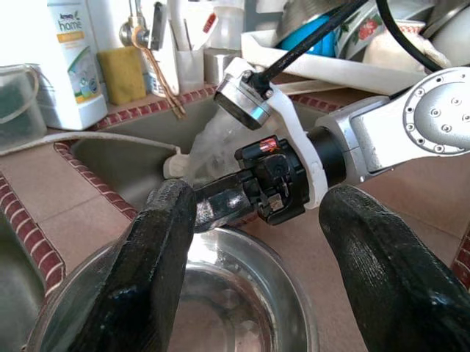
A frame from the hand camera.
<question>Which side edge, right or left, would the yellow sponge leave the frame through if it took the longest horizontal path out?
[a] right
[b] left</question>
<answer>[a]</answer>
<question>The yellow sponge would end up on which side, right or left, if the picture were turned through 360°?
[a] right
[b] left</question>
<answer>[b]</answer>
